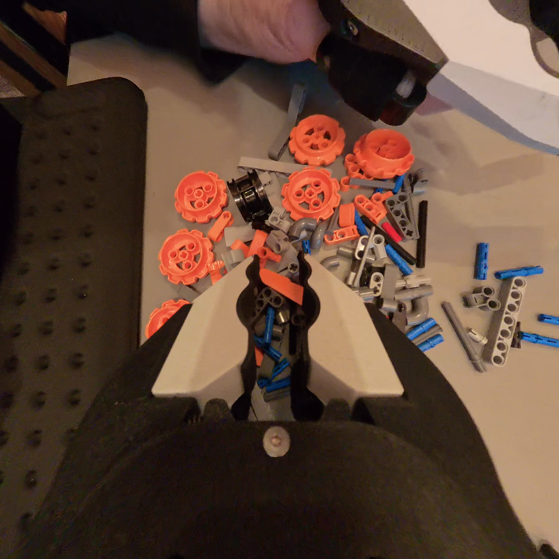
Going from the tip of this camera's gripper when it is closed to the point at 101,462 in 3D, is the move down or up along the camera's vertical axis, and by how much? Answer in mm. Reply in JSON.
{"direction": "down", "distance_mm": 53}

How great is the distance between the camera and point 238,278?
0.108 metres

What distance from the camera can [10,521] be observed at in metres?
0.133

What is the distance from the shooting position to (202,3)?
153 mm

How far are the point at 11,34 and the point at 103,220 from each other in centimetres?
28.7

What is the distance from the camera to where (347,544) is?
3.7cm

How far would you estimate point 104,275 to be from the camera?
15.8cm

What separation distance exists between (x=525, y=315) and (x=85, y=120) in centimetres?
33.6

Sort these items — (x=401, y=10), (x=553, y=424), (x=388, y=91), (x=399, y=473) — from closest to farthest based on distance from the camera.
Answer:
(x=399, y=473) → (x=401, y=10) → (x=388, y=91) → (x=553, y=424)

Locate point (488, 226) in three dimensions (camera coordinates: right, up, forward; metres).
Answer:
(0.138, 0.035, 0.155)

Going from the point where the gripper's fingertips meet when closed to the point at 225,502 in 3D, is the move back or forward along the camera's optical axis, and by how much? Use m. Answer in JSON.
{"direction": "back", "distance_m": 0.111}

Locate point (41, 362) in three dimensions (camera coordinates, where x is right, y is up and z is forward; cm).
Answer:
(-15.1, -5.3, 14.9)

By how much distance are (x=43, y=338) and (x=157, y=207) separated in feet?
0.378

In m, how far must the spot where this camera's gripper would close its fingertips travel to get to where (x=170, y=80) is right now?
0.193

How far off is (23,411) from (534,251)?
0.335 m

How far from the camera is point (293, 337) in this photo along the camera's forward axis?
15.2cm

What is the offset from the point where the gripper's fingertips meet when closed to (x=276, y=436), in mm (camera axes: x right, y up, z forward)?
(-1, -50, -101)

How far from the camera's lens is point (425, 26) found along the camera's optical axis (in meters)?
0.083

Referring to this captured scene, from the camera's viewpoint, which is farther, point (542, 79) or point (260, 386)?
point (260, 386)

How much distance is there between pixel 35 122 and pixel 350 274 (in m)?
0.270

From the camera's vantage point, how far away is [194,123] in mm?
194

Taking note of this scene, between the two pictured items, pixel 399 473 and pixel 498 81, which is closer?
pixel 399 473

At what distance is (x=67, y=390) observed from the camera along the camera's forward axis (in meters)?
0.144

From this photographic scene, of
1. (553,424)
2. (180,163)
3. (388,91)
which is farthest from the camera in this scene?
(180,163)

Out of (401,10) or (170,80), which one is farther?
(170,80)

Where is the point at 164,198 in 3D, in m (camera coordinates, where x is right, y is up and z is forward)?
(-0.091, 0.064, 0.185)

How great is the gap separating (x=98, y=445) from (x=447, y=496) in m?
0.071
